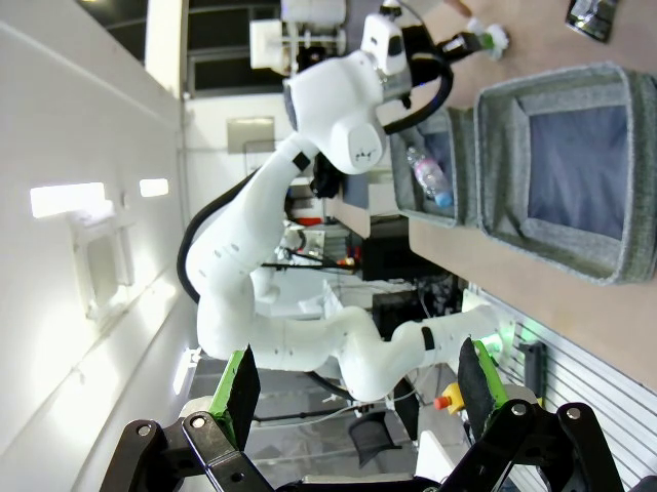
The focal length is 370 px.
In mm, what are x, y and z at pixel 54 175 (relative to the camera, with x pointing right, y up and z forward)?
(-1683, 487, 1889)

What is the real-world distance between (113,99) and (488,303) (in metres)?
3.210

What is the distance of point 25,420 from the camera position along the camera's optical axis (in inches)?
52.11

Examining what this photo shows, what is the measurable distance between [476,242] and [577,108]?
0.352 metres

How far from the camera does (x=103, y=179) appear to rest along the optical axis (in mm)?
2588

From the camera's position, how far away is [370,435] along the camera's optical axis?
242.1cm

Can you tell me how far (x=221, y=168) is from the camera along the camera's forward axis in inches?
204.12

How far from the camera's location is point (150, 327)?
3340mm

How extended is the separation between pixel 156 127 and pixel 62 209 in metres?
2.209

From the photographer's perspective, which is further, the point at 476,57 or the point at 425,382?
the point at 425,382

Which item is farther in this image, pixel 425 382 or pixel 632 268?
pixel 425 382

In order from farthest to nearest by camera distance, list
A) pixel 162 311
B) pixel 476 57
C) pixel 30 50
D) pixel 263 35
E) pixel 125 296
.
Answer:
pixel 263 35, pixel 162 311, pixel 125 296, pixel 30 50, pixel 476 57

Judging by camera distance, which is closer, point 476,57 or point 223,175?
point 476,57

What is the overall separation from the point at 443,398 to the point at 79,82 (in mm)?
2874

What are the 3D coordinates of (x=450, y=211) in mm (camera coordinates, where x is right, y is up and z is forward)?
(258, 88, 756)

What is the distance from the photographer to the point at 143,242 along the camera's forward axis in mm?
3418

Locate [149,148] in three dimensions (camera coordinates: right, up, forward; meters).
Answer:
(-1.895, 1.139, 3.658)

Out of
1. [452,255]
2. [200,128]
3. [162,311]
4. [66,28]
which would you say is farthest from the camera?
[200,128]

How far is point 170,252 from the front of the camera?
426.0cm

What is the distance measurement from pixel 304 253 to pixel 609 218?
72.91 inches

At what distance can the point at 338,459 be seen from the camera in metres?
3.178

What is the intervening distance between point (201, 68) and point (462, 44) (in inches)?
209.85

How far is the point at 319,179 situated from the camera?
223.9cm
